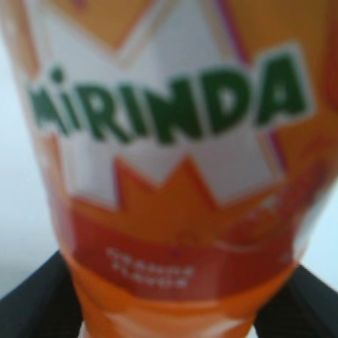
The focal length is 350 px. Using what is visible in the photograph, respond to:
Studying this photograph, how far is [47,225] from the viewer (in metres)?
0.184

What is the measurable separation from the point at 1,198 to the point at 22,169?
24mm

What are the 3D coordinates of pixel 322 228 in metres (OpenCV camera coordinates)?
(0.083, 0.032, 0.193)

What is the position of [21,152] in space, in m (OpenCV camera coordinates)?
(-0.095, -0.011, 0.222)

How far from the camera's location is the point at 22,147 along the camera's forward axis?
0.225m

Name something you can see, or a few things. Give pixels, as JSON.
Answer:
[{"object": "label", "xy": [168, 113]}]

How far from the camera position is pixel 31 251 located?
17.3 centimetres

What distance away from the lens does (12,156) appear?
219 millimetres

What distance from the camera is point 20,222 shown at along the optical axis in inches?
7.27

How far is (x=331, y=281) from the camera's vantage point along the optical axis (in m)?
0.171

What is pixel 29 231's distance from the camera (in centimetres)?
18.1

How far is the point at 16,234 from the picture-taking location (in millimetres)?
179
